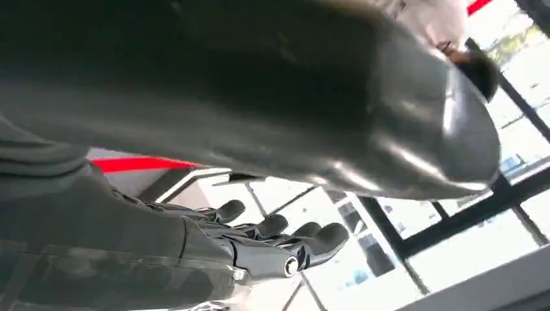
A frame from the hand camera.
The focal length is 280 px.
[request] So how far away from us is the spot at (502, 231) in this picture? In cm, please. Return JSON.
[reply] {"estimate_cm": 303.9}
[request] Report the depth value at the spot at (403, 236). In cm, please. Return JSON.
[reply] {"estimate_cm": 337.6}
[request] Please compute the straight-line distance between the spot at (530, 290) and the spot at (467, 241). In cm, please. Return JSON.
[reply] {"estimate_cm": 89.7}
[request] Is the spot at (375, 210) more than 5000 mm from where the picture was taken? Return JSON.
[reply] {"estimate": false}
